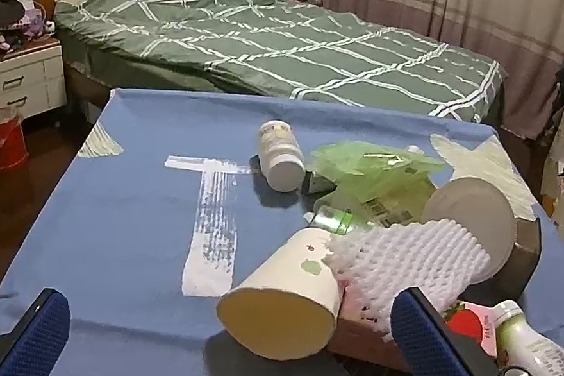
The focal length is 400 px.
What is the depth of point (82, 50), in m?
1.755
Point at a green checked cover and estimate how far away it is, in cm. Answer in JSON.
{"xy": [244, 40], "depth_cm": 162.0}
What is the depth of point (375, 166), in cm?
34.3
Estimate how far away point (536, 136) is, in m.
2.322
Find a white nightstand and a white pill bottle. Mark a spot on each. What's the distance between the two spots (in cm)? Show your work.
White nightstand: pixel (27, 80), depth: about 179.5 cm
White pill bottle: pixel (283, 170), depth: about 39.9 cm
Difference across the image: about 119.0 cm
Depth difference = 179.5 - 39.9 = 139.6 cm
Distance = sqrt(difference across the image^2 + depth difference^2) = sqrt(119.0^2 + 139.6^2) = 183.4 cm
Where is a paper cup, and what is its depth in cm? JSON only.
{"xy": [283, 312], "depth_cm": 22.9}
